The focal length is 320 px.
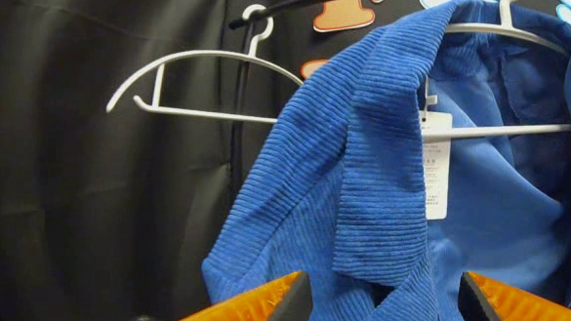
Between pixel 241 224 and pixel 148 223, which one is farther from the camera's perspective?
pixel 148 223

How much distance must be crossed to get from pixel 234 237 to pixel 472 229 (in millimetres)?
206

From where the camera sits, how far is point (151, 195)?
0.742m

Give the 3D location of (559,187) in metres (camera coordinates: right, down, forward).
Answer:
(0.273, 0.042, 0.227)

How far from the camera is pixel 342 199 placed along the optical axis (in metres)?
0.165

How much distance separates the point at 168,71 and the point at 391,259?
2.539 feet

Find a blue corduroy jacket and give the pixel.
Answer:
(372,190)

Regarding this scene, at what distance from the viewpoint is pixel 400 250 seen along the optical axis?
0.162 m

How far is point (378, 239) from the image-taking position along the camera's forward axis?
0.528 feet

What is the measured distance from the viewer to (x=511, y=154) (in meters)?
0.221

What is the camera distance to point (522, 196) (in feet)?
0.702

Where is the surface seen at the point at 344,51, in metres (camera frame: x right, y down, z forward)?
(0.035, -0.081, 0.190)

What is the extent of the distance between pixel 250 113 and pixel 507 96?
0.785m

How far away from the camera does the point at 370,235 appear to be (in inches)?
6.36

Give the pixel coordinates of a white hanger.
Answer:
(508, 28)

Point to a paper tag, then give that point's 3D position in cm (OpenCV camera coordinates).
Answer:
[435,163], at (11.2, 0.4, 21.5)

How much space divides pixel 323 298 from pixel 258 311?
0.236ft

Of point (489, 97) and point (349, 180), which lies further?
point (489, 97)

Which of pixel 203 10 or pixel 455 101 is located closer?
pixel 455 101

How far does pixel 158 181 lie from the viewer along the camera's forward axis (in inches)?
30.10
